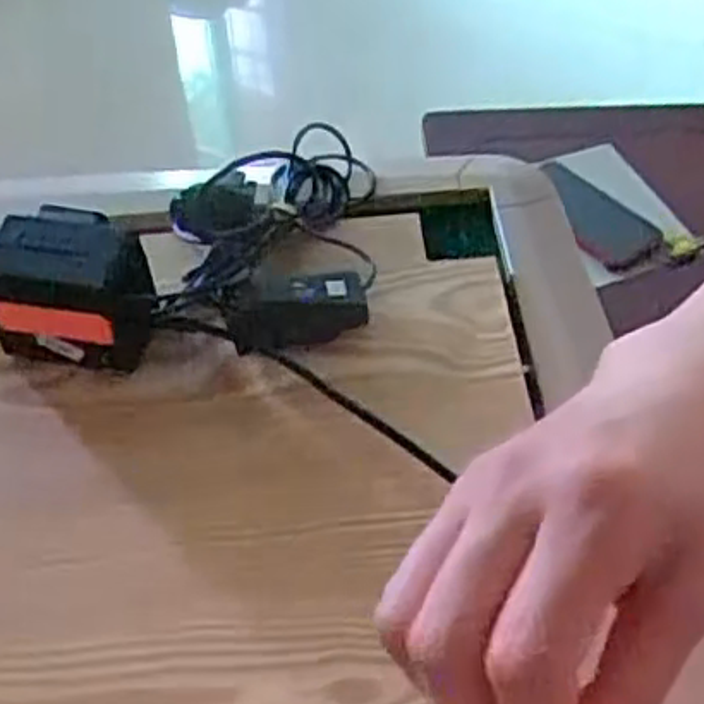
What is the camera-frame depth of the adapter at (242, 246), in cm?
60.7
